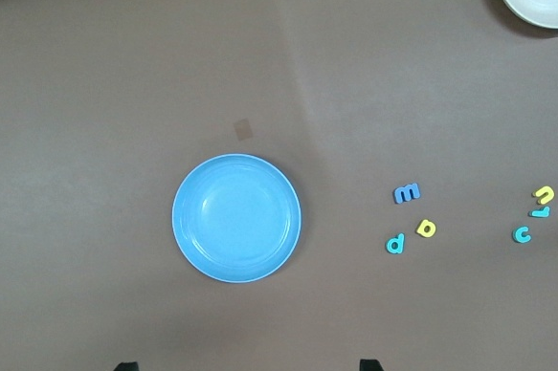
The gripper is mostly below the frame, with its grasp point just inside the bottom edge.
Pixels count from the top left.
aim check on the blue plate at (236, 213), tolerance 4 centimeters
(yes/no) no
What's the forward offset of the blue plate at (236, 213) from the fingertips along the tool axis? 422 millimeters
